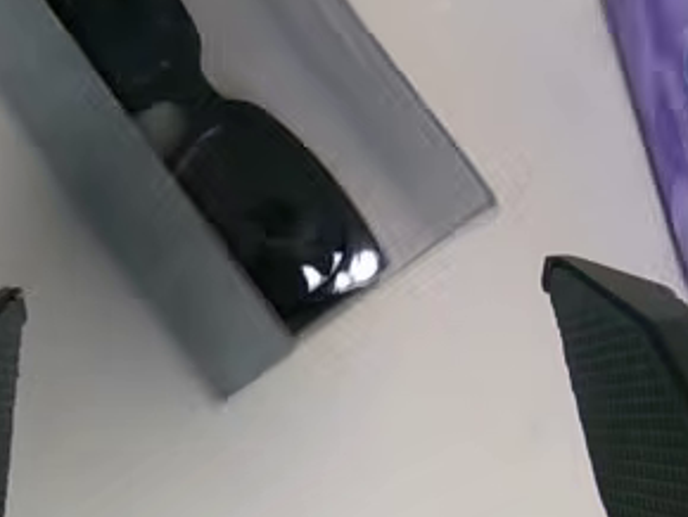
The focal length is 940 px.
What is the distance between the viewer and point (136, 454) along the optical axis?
249 mm

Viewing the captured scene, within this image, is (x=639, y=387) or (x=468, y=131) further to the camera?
(x=468, y=131)

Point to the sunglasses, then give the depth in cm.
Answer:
(207, 145), 25.5 cm

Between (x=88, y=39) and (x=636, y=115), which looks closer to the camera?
(x=88, y=39)

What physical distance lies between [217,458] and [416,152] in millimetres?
102

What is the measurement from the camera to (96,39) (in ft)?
0.835

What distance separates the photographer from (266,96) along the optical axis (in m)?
0.296

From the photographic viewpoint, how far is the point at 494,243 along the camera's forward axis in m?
0.310

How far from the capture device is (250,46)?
29.8 centimetres

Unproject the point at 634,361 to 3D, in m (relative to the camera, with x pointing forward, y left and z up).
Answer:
(0.107, -0.031, -0.011)

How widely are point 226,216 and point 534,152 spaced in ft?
0.406

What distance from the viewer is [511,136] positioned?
0.325 meters

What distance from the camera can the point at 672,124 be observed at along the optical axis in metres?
0.326

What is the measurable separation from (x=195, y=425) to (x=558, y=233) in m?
0.139

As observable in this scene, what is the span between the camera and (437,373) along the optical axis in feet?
0.946

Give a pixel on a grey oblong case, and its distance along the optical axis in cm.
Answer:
[105,195], 24.8 cm

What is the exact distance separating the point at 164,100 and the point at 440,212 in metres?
0.085

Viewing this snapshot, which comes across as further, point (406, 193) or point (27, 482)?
point (406, 193)

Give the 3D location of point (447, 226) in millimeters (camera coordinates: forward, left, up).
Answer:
(278, -29, 9)
